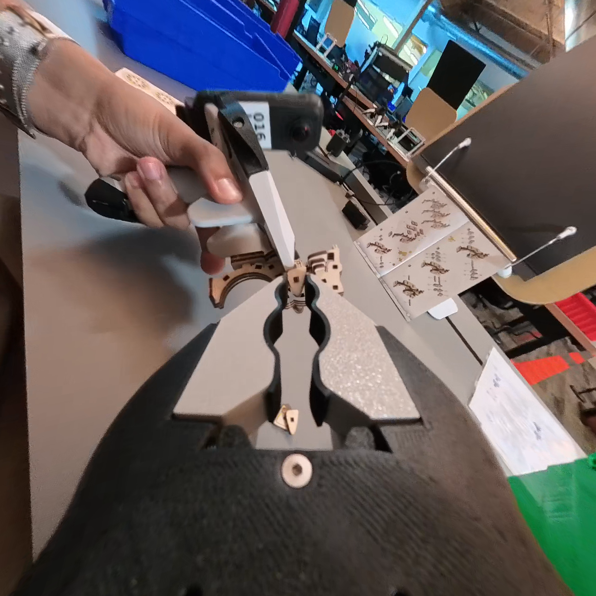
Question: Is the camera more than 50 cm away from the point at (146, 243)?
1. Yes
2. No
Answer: 2. No

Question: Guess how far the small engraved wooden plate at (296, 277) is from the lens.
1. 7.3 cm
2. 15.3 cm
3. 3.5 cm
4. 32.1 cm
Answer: 2. 15.3 cm

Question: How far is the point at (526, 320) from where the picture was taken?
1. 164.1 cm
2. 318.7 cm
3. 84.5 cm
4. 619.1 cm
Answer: 2. 318.7 cm

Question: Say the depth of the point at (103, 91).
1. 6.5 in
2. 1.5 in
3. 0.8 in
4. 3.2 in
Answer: 1. 6.5 in

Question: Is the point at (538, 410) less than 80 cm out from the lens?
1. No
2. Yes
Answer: 2. Yes

